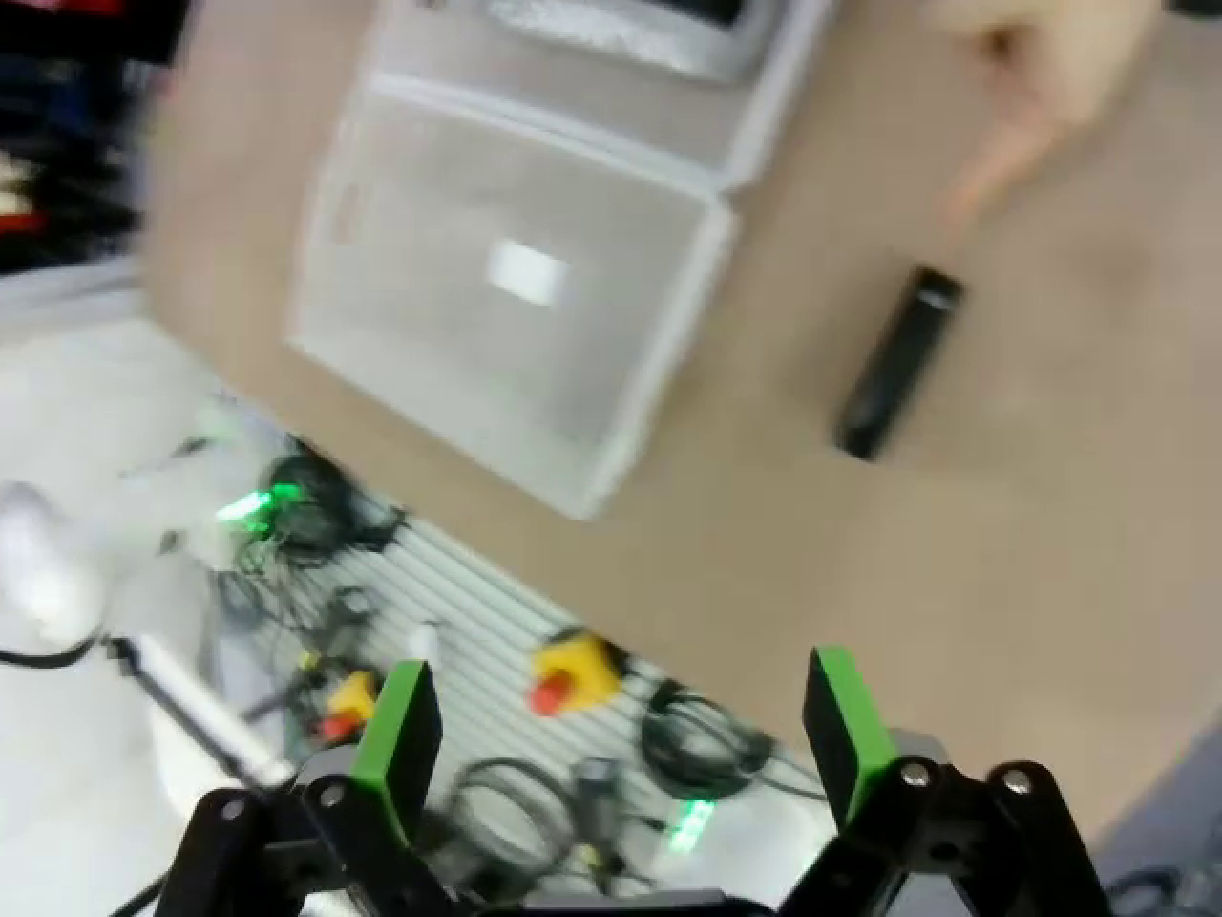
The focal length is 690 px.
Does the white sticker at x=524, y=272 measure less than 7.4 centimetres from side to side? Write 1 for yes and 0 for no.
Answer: 1
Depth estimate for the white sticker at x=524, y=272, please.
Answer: It's about 484 millimetres away.
